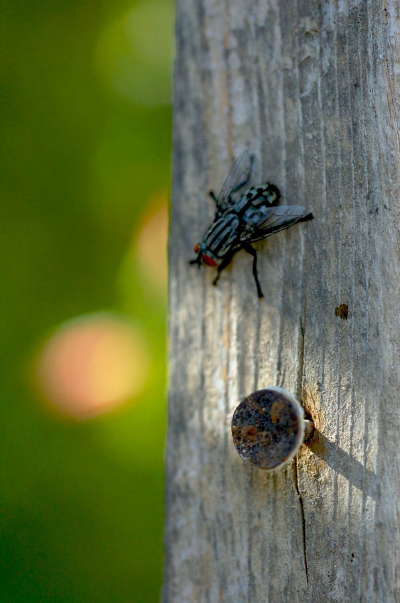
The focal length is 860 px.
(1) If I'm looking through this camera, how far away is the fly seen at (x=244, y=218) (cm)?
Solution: 10.0 centimetres
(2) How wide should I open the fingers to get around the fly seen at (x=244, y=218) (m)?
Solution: 0.008 metres
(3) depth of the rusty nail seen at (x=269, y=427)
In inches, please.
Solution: 3.3 inches
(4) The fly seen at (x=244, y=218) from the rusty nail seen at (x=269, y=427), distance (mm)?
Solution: 28 millimetres
